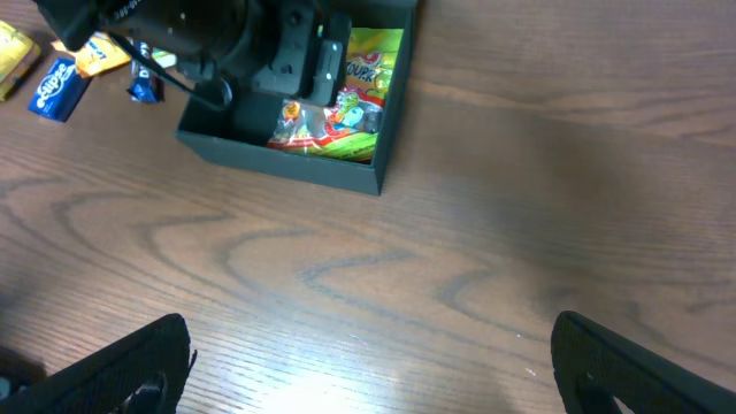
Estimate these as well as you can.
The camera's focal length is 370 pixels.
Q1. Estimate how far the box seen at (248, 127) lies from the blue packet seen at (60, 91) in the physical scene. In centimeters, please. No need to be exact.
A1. about 24 cm

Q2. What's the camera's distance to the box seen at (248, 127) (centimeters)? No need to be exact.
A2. about 44 cm

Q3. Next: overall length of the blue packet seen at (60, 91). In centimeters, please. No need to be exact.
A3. about 7 cm

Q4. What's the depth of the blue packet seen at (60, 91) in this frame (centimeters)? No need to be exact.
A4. about 45 cm

